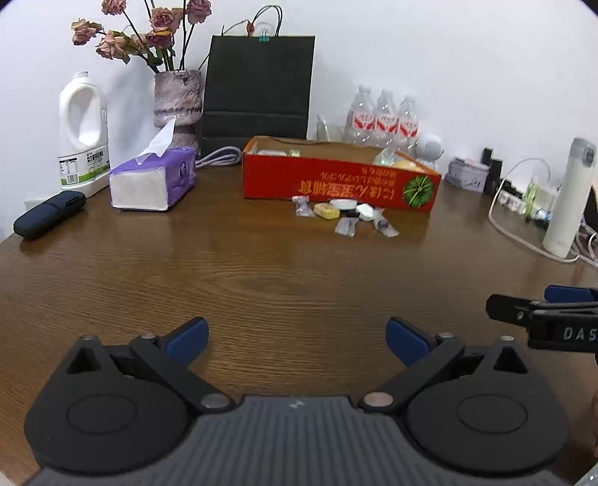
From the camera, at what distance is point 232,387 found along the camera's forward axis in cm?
15.1

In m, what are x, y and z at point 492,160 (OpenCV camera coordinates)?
(0.563, -0.262, 0.635)

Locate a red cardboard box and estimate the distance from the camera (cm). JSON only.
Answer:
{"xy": [336, 183], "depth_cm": 41.4}

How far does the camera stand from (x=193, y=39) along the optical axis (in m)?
0.57

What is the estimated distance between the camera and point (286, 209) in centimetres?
39.2

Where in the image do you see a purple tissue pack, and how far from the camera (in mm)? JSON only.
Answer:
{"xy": [153, 180], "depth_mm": 332}

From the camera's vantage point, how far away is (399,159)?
56.4 centimetres

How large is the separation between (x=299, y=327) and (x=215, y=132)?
55.6cm

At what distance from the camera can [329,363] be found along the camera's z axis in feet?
0.57

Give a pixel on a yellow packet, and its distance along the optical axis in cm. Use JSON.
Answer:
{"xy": [326, 211], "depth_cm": 37.1}

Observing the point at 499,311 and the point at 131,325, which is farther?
the point at 131,325

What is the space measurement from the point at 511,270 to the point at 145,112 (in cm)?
94.3

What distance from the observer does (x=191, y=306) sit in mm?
208

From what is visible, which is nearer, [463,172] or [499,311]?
[499,311]

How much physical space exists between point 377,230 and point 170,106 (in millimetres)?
560

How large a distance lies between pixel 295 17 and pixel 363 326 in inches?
29.76

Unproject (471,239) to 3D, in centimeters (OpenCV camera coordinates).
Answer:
(26.5, -1.7, 36.9)

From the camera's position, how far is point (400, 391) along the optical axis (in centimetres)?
6.2

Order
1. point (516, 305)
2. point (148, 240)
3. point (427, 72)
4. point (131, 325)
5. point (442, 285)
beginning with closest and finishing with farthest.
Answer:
1. point (516, 305)
2. point (131, 325)
3. point (442, 285)
4. point (148, 240)
5. point (427, 72)

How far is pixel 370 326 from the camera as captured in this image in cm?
20.7
